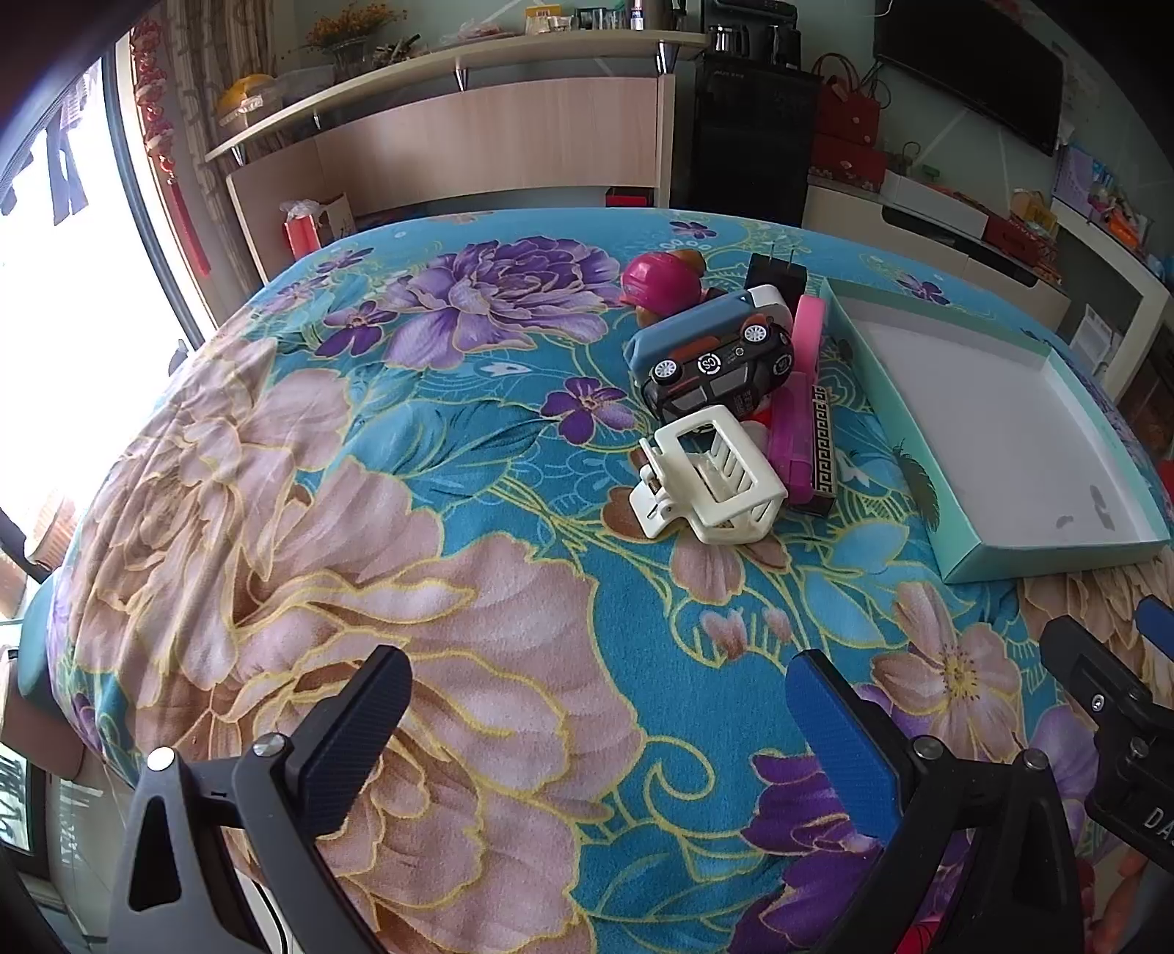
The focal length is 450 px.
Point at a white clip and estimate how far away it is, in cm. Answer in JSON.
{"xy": [748, 498], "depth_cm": 15.1}
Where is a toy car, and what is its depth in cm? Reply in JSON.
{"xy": [752, 362], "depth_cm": 17.6}
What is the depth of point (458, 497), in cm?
18.6
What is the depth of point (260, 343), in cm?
27.1
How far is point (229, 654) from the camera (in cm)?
14.4
